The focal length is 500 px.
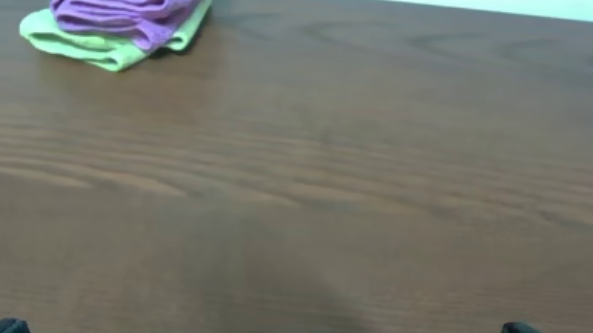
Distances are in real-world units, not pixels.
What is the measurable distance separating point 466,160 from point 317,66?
15.9cm

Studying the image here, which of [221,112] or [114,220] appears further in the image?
[221,112]

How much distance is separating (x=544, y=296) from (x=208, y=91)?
0.281m

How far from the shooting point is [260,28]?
1.672ft

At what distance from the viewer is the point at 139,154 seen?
34.2 centimetres

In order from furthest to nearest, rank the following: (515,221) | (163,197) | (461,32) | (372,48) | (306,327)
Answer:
(461,32) → (372,48) → (515,221) → (163,197) → (306,327)

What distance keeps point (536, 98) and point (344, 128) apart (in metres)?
0.202

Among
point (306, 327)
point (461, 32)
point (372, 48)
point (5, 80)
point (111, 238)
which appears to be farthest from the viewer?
point (461, 32)

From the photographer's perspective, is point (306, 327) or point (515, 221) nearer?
point (306, 327)

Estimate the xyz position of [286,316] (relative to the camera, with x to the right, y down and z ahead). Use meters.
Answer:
(-0.006, 0.080, 0.265)

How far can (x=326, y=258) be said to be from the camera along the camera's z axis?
299mm

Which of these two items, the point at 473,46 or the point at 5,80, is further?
the point at 473,46

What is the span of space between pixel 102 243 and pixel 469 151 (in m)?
0.280

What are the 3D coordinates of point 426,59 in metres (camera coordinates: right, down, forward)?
(0.127, -0.107, 0.508)

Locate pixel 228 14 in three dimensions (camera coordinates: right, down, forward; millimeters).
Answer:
(-73, -160, 524)

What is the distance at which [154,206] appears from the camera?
0.309 m

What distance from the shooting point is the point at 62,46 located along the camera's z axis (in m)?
0.413

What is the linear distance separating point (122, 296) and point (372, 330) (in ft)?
0.440

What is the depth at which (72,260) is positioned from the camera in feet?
0.885

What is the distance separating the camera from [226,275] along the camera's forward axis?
0.278 m

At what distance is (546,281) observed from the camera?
0.311 m

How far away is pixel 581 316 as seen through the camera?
11.64 inches

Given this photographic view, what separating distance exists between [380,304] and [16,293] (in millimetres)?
195
